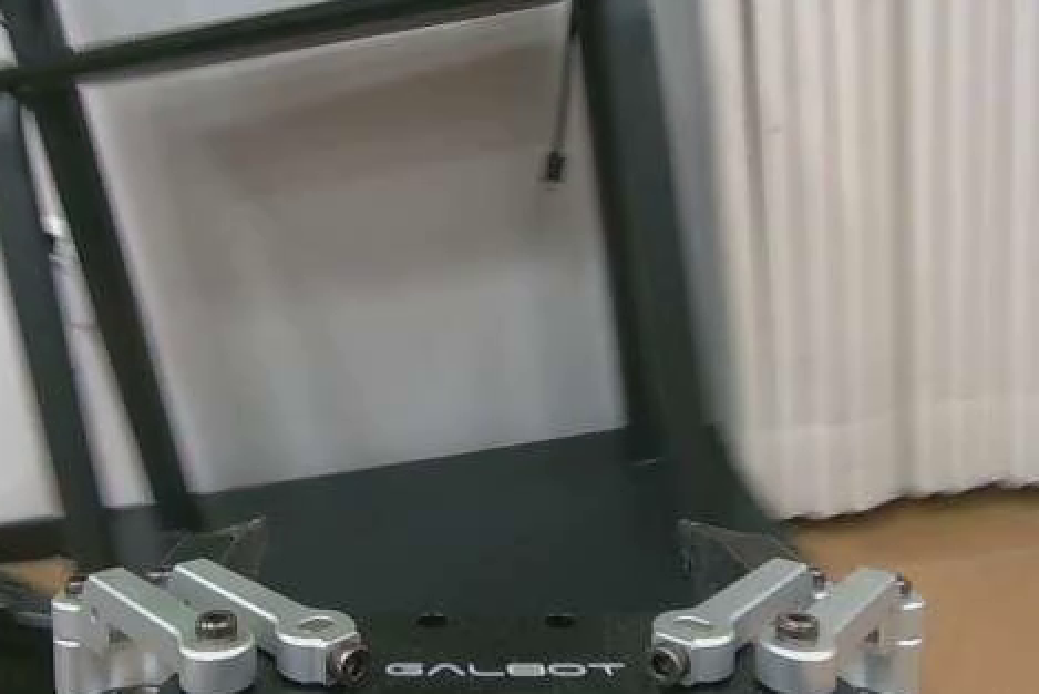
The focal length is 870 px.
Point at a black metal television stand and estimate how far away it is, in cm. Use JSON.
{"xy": [554, 522], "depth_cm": 85.7}
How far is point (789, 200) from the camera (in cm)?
80.0
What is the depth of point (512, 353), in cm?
102.6
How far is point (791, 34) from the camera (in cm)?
75.7
